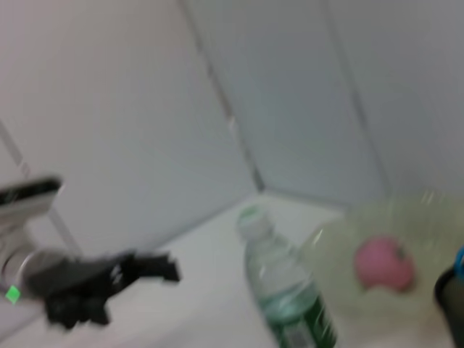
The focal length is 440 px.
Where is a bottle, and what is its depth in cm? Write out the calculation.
Position in the image: (286, 293)
Opposite edges: (253, 294), (307, 270)
Size in pixels = sqrt((307 - 253)^2 + (294 - 270)^2) = 59 px
True size ≈ 5.3 cm
Distance from the camera = focal length * true size / size in pixels = 440 * 5.3 / 59 = 39.5 cm
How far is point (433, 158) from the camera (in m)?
0.527
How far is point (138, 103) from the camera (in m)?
0.869
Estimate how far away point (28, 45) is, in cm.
78.2
